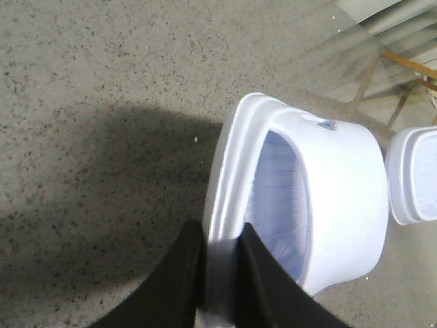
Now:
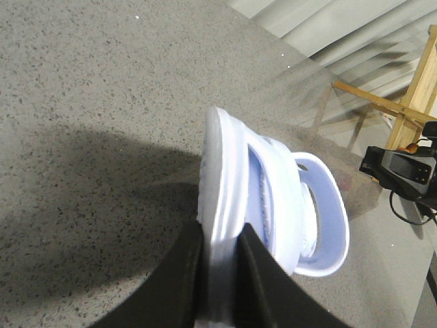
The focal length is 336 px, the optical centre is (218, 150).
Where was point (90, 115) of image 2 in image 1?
[154, 55]
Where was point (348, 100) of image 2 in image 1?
[396, 73]
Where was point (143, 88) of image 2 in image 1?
[201, 35]
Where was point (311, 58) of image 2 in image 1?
[360, 24]
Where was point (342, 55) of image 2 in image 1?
[394, 23]
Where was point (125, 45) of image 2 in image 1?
out of view
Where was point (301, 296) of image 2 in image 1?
on the gripper
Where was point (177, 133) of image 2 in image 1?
[232, 85]
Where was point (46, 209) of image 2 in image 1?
[116, 141]
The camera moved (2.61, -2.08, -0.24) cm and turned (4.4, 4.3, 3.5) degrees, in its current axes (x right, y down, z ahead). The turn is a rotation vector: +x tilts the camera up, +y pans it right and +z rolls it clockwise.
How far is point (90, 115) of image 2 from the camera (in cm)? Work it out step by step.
Same point in image 1: (154, 55)
Lens distortion: small
With the camera's turn undone = (154, 55) rotated by (-4.4, -4.3, -3.5) degrees = (124, 86)
Parallax in x = 124 - 90 = 34 px
Pixels from centre = 124 - 218 = -94 px
Depth = (focal length · move right - pixels from centre · move ahead) / parallax = (336 · 2.61 - (-94) · (-0.24)) / 34 = (876.96 - 22.56) / 34 = 854.4 / 34 = 25.1 cm
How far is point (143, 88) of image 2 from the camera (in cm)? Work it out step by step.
Same point in image 1: (201, 35)
Lens distortion: small
With the camera's turn undone = (201, 35) rotated by (-4.4, -4.3, -3.5) degrees = (170, 64)
Parallax in x = 170 - 143 = 27 px
Pixels from centre = 170 - 218 = -48 px
Depth = (focal length · move right - pixels from centre · move ahead) / parallax = (336 · 2.61 - (-48) · (-0.24)) / 27 = (876.96 - 11.52) / 27 = 865.44 / 27 = 32.1 cm
